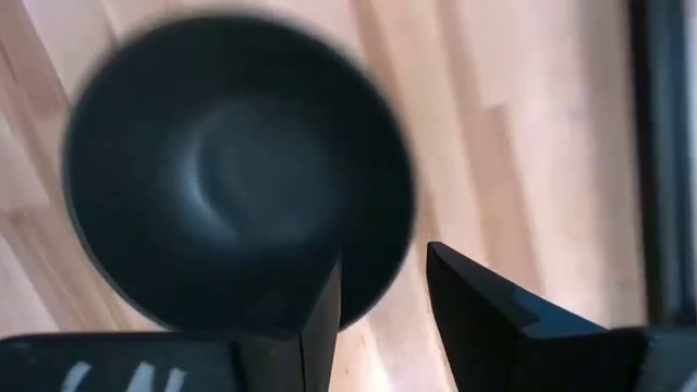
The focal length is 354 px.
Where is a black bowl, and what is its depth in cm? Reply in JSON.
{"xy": [234, 174], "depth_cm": 20.4}
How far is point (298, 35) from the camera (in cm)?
14.6
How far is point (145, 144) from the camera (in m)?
0.17
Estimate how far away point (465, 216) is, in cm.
23.4
